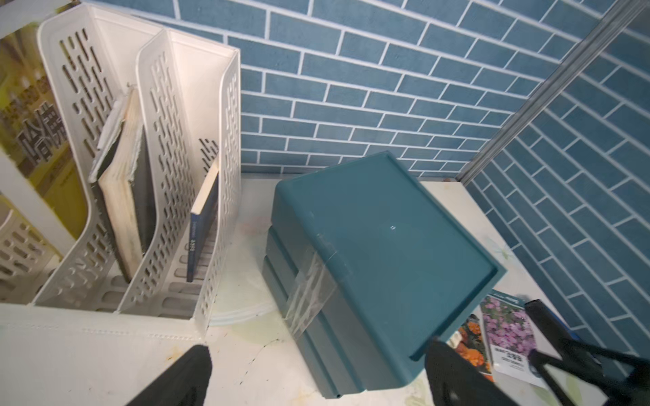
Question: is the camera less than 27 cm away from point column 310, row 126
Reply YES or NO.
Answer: NO

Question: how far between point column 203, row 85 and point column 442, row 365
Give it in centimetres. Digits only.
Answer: 37.8

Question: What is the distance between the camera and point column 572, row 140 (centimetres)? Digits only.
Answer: 54.9

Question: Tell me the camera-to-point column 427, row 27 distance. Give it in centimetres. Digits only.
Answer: 41.0

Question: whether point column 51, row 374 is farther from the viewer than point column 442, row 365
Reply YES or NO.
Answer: YES

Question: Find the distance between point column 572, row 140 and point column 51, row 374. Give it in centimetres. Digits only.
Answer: 103.6

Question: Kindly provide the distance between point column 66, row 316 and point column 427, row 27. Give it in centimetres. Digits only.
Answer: 65.9

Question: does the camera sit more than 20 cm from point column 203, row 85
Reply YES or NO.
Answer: YES

